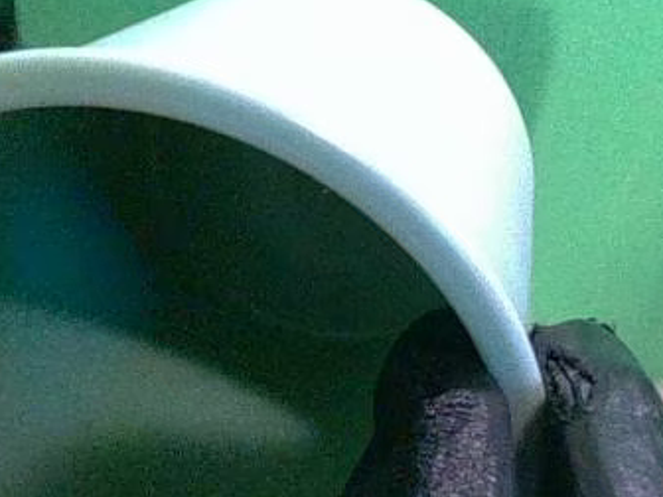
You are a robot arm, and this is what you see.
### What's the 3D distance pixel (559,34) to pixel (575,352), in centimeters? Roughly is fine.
24

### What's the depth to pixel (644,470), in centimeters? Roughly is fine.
6

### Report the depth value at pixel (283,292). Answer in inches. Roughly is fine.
6

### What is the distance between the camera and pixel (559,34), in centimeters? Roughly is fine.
29

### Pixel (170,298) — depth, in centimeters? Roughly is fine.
15

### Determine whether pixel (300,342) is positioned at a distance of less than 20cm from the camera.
Yes

